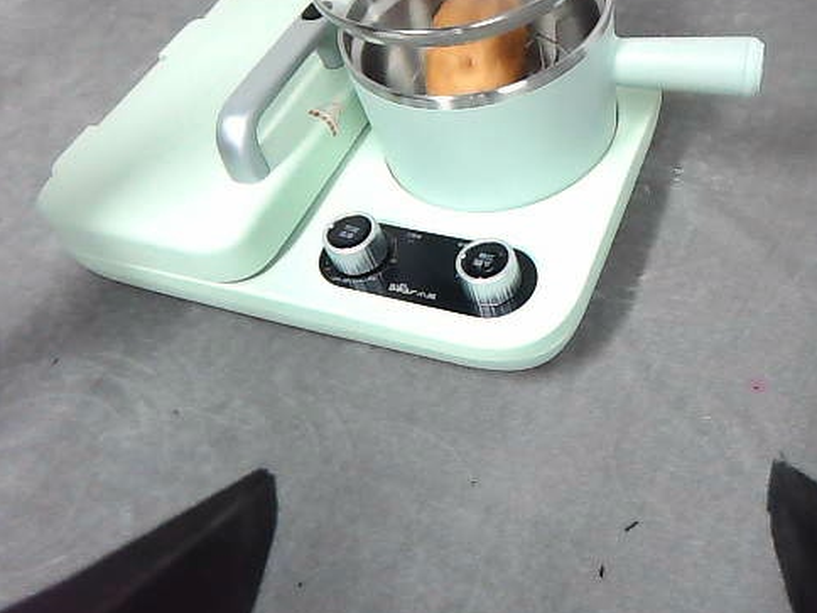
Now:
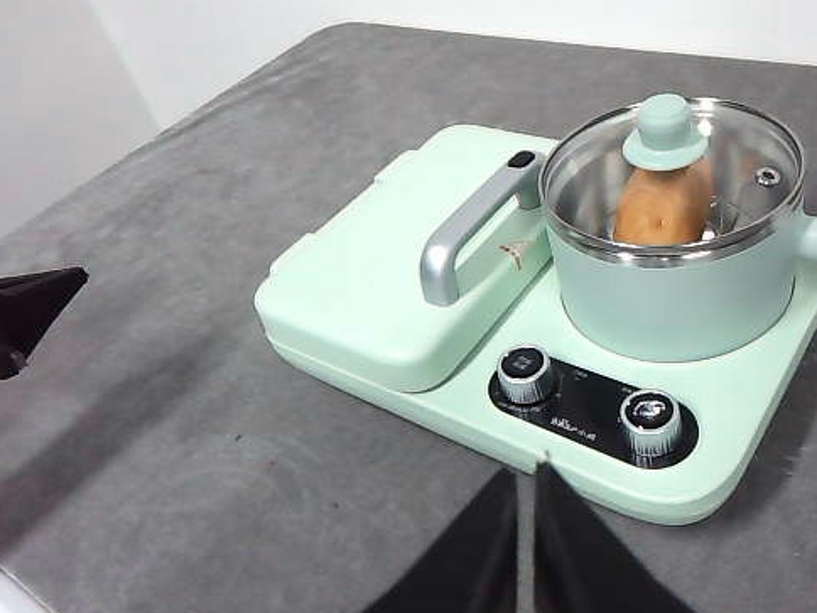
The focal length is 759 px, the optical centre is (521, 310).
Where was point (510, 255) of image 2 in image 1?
[321, 120]
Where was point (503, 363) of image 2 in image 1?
[329, 235]
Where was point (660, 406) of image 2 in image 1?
[496, 253]
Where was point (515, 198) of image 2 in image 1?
[317, 55]
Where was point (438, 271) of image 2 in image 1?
[238, 144]
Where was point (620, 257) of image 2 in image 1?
[435, 101]
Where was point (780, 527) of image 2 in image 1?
[627, 354]
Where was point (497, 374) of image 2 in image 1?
[324, 247]
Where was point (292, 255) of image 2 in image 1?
[75, 153]
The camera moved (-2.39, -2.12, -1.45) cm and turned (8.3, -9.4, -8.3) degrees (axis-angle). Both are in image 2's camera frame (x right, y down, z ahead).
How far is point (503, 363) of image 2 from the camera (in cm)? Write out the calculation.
In image 1: (329, 235)
Lens distortion: small
With the camera's turn undone = (329, 235) rotated by (-8.3, 9.4, 8.3) degrees = (462, 328)
Shift in x = 462 - 503 = -41 px
Pixels from centre = 462 - 521 = -59 px
Depth = (focal length * move right - pixels from centre * move ahead) / shift = (759 * (-2.39) - (-59) * (-1.45)) / (-41) = (-1814.01 - 85.55) / (-41) = -1899.56 / (-41) = 46.3 cm
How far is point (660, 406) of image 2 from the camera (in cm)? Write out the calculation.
In image 1: (496, 253)
Lens distortion: small
With the camera's turn undone = (496, 253) rotated by (-8.3, 9.4, 8.3) degrees = (621, 369)
Shift in x = 621 - 660 = -39 px
Pixels from centre = 621 - 521 = 100 px
Depth = (focal length * move right - pixels from centre * move ahead) / shift = (759 * (-2.39) - 100 * (-1.45)) / (-39) = (-1814.01 - (-145)) / (-39) = -1669.01 / (-39) = 42.8 cm
